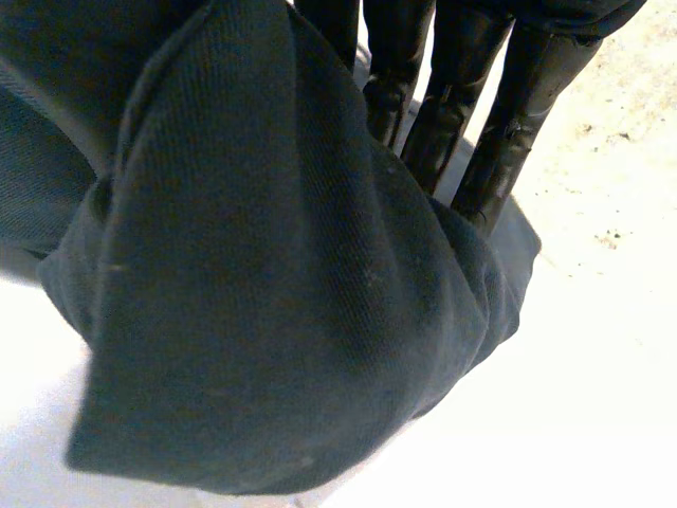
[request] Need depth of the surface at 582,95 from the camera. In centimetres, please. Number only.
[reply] 51.0
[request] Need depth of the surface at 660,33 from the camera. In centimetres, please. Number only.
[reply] 46.2
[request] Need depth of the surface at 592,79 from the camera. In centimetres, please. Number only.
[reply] 50.2
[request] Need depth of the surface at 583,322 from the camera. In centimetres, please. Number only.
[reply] 40.9
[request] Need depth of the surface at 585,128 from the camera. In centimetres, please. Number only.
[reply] 51.0
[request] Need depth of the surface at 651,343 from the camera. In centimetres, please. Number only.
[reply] 48.6
